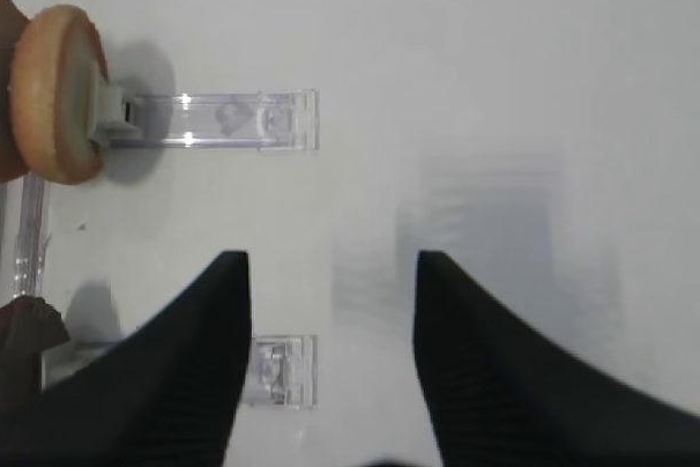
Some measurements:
(1) From fingertips to the paler bun seen at (60, 90), what's the distance? Answer in cm. Return JSON.
Solution: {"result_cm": 20.0}
